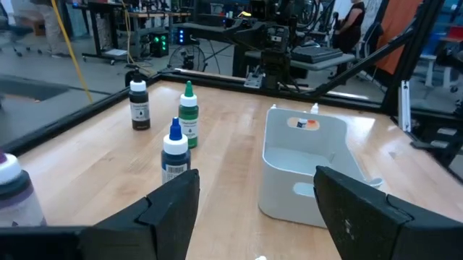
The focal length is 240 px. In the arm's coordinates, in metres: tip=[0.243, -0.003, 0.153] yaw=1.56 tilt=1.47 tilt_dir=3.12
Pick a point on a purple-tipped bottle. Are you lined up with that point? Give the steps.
Purple-tipped bottle: at (22, 213)
Spot straight below the gripper: below the picture
Offset right in the picture ≈ -0.198 m
Offset up in the picture ≈ 0.072 m
Picture right, in the arm's axes = (cos(yaw), sin(yaw)) = (cos(1.56), sin(1.56)) = (0.011, 1.000)
Picture up, in the arm's axes = (-sin(yaw), cos(yaw)) = (-1.000, 0.011)
Move = offset right × picture right + offset up × picture up = -0.198 × (0.011, 1.000) + 0.072 × (-1.000, 0.011) = (-0.074, -0.197) m
Target = tip + move = (0.243, -0.003) + (-0.074, -0.197) = (0.169, -0.200) m
Distance to move = √((-0.074)² + (-0.197)²) = 0.210 m
Lined up (within 0.02 m)? 0.210 ≥ 0.02, so no
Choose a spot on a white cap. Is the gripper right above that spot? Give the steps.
White cap: at (10, 167)
Spot straight below the gripper: below the picture
Offset right in the picture ≈ -0.200 m
Offset up in the picture ≈ 0.078 m
Picture right, in the arm's axes = (cos(yaw), sin(yaw)) = (cos(1.56), sin(1.56)) = (0.011, 1.000)
Picture up, in the arm's axes = (-sin(yaw), cos(yaw)) = (-1.000, 0.011)
Move = offset right × picture right + offset up × picture up = -0.200 × (0.011, 1.000) + 0.078 × (-1.000, 0.011) = (-0.080, -0.199) m
Target = tip + move = (0.243, -0.003) + (-0.080, -0.199) = (0.163, -0.202) m
Distance to move = √((-0.080)² + (-0.199)²) = 0.214 m
Lined up (within 0.02 m)? 0.214 ≥ 0.02, so no
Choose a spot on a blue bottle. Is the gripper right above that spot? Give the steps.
Blue bottle: at (176, 156)
Spot straight below the gripper: below the picture
Offset right in the picture ≈ -0.067 m
Offset up in the picture ≈ 0.136 m
Picture right, in the arm's axes = (cos(yaw), sin(yaw)) = (cos(1.56), sin(1.56)) = (0.011, 1.000)
Picture up, in the arm's axes = (-sin(yaw), cos(yaw)) = (-1.000, 0.011)
Move = offset right × picture right + offset up × picture up = -0.067 × (0.011, 1.000) + 0.136 × (-1.000, 0.011) = (-0.137, -0.066) m
Target = tip + move = (0.243, -0.003) + (-0.137, -0.066) = (0.106, -0.069) m
Distance to move = √((-0.137)² + (-0.066)²) = 0.152 m
Lined up (within 0.02 m)? 0.152 ≥ 0.02, so no
